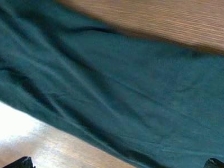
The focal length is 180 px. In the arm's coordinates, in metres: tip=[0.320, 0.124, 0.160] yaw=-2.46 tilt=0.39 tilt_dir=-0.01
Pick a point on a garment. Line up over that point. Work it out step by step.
Garment: at (137, 84)
Spot straight below the gripper: (155, 104)
Error right in the picture ≈ -0.026 m
Error up in the picture ≈ 0.026 m
Picture right, in the arm's axes = (cos(yaw), sin(yaw)) = (cos(-2.46), sin(-2.46)) = (-0.777, -0.630)
Picture up, in the arm's axes = (-sin(yaw), cos(yaw)) = (0.630, -0.777)
Move = error right × picture right + error up × picture up = -0.026 × (-0.777, -0.630) + 0.026 × (0.630, -0.777) = (0.037, -0.004) m
Target = tip + move = (0.320, 0.124) + (0.037, -0.004) = (0.357, 0.120) m
Length of the move = √(0.037² + (-0.004)²) = 0.037 m
Lined up already (within 0.02 m)? 0.037 ≥ 0.02, so no
